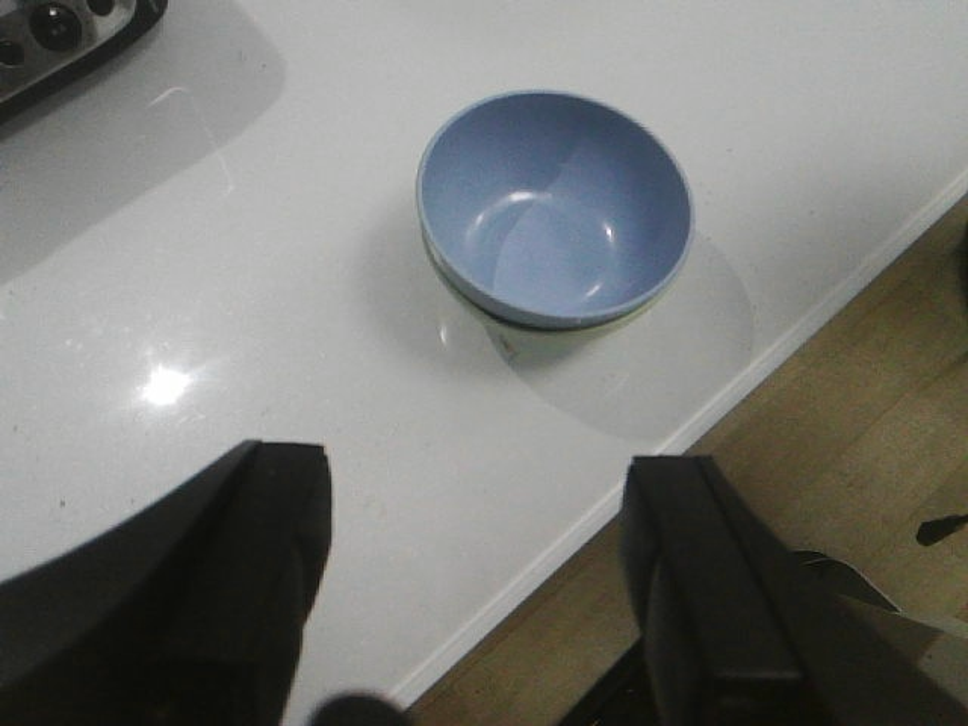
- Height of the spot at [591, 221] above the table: 19 millimetres
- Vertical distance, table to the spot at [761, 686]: 287 millimetres
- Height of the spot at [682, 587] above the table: 279 millimetres
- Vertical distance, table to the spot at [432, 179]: 71 millimetres
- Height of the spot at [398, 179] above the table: 0 millimetres
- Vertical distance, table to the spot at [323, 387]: 0 millimetres
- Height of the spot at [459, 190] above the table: 48 millimetres
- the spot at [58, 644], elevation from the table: 299 millimetres
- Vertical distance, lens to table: 368 millimetres
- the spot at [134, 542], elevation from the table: 285 millimetres
